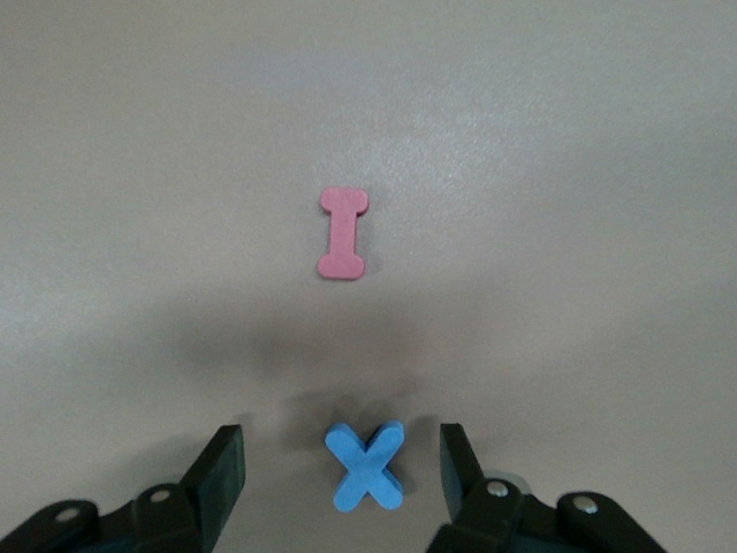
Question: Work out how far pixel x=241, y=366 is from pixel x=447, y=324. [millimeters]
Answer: ~79 mm

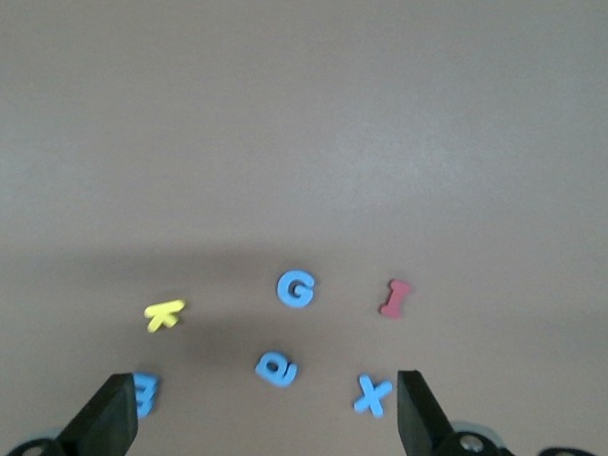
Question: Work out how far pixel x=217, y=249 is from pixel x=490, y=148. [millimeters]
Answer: ~251 mm

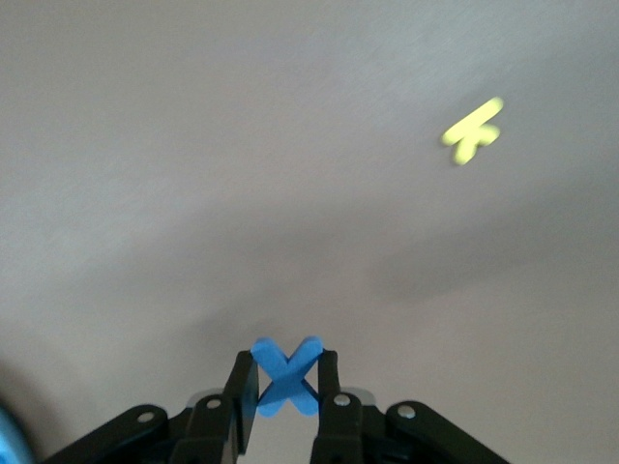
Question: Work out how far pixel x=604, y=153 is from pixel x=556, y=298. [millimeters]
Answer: ~92 mm

